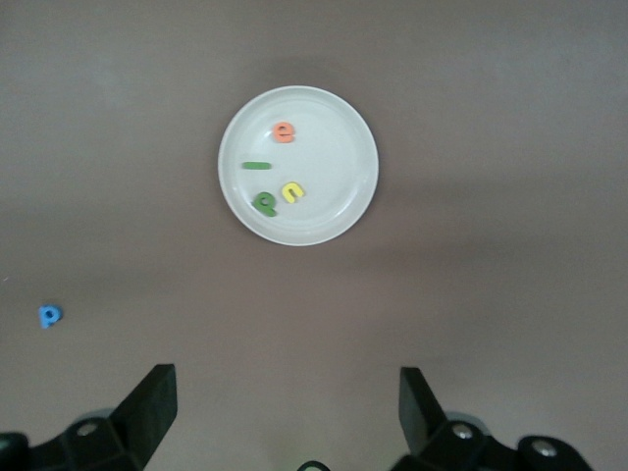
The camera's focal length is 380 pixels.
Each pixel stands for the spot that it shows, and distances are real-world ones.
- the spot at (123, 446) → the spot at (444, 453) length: 8.8 centimeters
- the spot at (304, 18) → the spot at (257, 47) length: 6.5 centimeters
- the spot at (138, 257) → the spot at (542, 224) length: 56.6 centimeters
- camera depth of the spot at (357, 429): 62.1 centimeters
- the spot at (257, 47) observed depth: 45.3 centimeters
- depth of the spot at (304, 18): 44.6 centimeters
